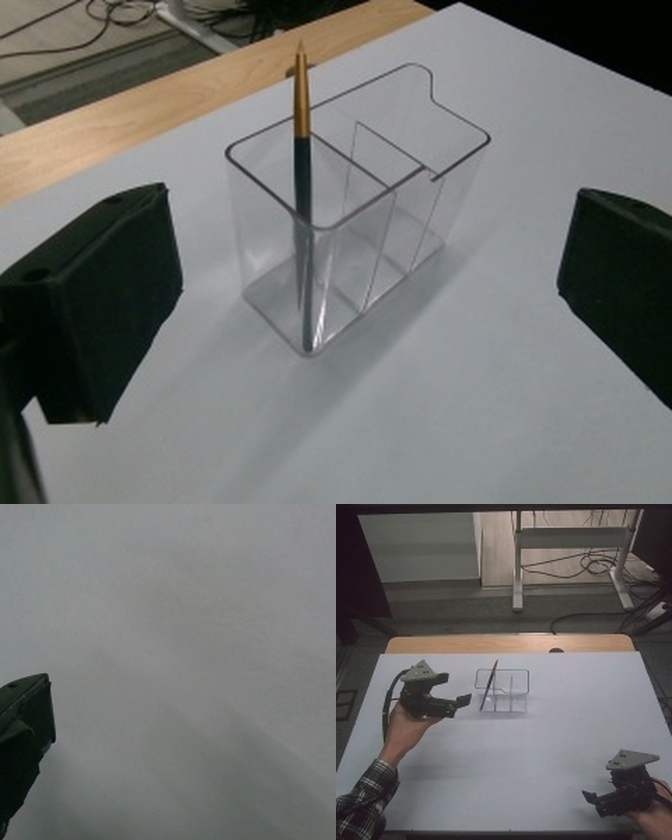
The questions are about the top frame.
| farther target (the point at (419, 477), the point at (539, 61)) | The point at (539, 61). |
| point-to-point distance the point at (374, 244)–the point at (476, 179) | 18.3 cm. |
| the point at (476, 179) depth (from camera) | 35.1 cm. |
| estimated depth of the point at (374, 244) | 20.2 cm. |
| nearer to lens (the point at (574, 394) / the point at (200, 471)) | The point at (200, 471). |
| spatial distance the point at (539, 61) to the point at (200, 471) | 49.7 cm. |
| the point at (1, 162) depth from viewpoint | 34.2 cm. |
